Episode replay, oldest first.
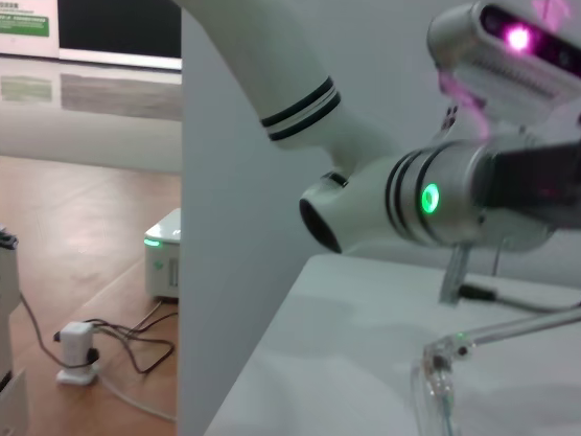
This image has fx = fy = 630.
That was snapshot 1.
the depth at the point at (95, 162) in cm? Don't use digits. three hundred twenty-seven centimetres
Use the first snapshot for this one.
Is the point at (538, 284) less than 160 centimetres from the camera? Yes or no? yes
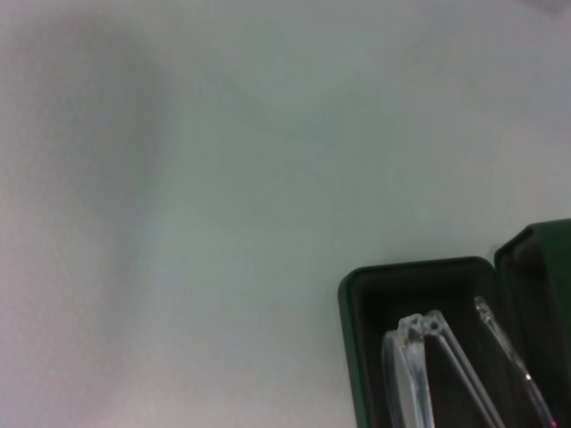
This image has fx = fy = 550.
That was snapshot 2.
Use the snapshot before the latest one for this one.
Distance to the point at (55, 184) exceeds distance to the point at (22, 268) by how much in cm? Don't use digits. eighty-three centimetres
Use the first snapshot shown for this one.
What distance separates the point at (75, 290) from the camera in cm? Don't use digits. two hundred seven centimetres
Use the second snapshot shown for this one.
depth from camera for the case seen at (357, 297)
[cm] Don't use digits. twenty-three centimetres
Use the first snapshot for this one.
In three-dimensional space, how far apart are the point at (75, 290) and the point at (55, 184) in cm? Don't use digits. one hundred ten centimetres
